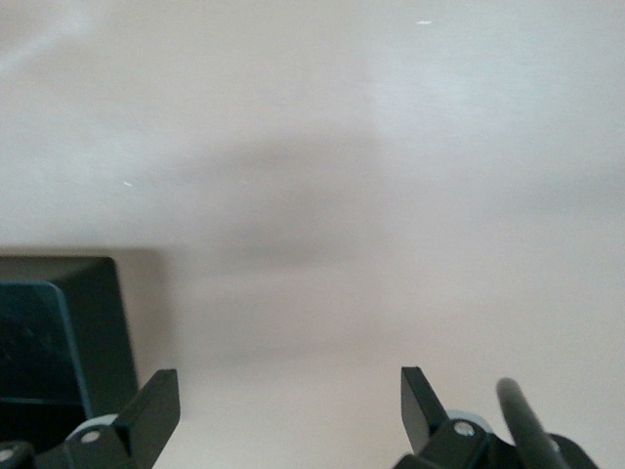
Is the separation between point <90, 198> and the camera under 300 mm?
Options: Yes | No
No

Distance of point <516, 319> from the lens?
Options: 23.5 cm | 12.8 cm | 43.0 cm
43.0 cm

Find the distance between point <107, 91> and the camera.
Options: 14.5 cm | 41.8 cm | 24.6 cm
41.8 cm

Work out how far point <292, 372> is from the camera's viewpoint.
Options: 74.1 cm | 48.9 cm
48.9 cm

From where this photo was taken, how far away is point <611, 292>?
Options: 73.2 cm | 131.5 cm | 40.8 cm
40.8 cm

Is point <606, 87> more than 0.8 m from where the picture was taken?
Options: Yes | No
No

